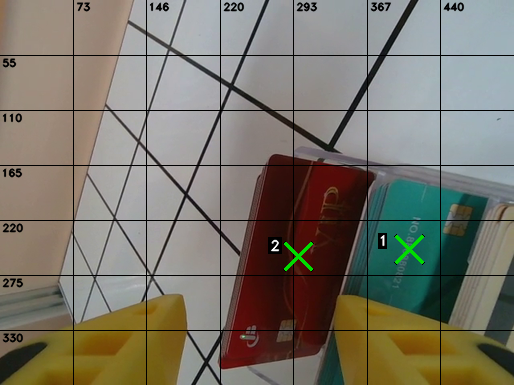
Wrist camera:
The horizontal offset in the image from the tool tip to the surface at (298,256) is 1.6 cm to the right.
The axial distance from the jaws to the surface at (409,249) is 1.8 cm.
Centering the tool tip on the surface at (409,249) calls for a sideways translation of 5.0 cm to the right.
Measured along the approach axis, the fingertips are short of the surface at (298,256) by 3.6 cm.
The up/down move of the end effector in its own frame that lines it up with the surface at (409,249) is 0.8 cm up.
